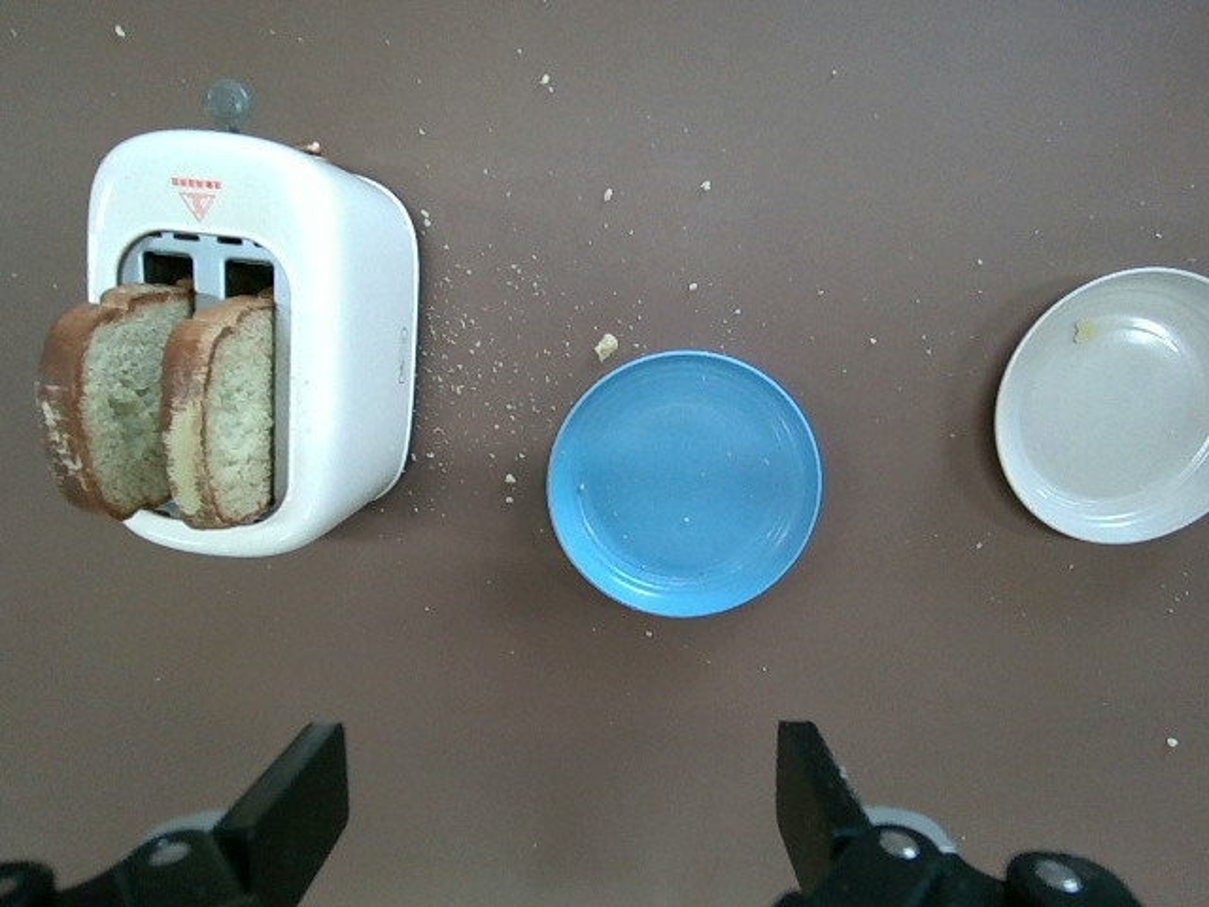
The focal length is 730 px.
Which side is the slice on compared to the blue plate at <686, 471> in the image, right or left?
Left
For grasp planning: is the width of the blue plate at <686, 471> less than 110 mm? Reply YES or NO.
NO
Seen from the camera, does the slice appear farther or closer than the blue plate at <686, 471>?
Closer
